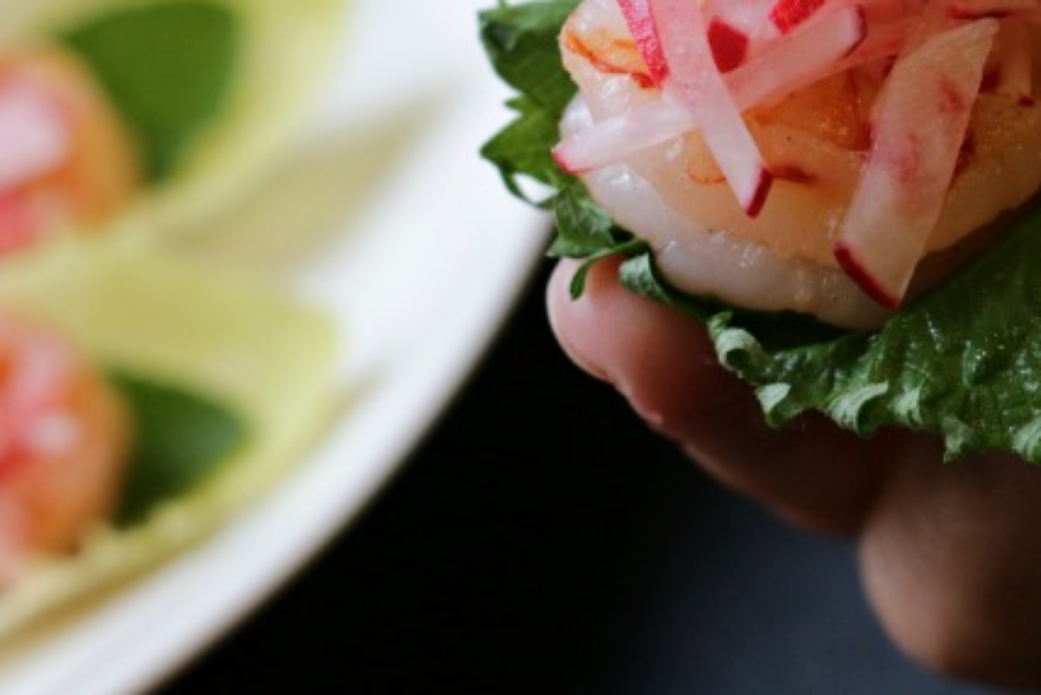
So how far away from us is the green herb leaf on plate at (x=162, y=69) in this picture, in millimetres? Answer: 390 millimetres
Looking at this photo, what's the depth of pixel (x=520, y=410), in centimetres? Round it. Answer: 32 centimetres
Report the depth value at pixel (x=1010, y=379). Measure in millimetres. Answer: 191 millimetres
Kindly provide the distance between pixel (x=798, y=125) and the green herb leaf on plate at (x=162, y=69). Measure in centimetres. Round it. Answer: 22 centimetres
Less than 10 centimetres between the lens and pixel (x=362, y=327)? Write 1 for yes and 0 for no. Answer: 0
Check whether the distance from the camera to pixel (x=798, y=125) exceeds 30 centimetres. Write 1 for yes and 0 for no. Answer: 0
